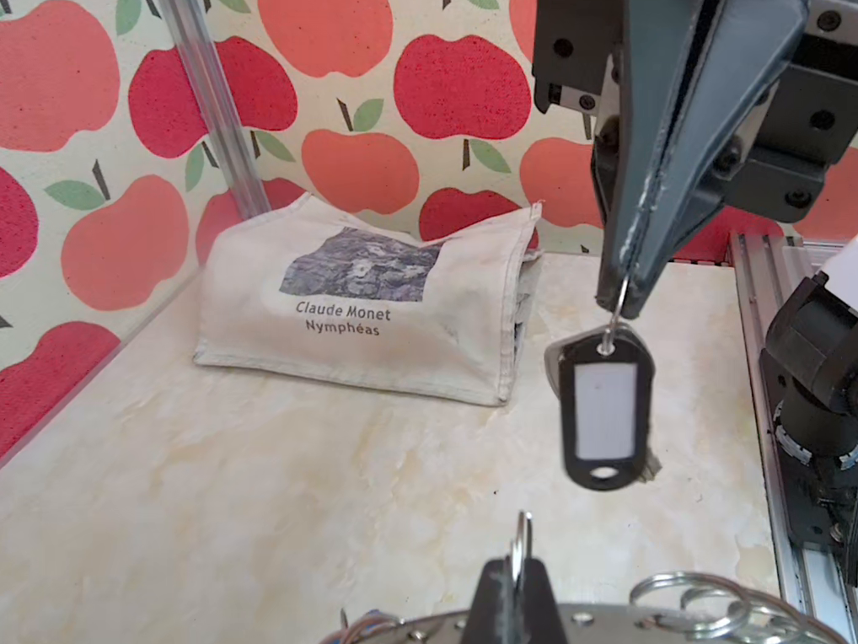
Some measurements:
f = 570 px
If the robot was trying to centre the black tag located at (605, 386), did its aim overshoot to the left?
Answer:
yes
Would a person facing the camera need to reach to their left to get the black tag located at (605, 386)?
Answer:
yes
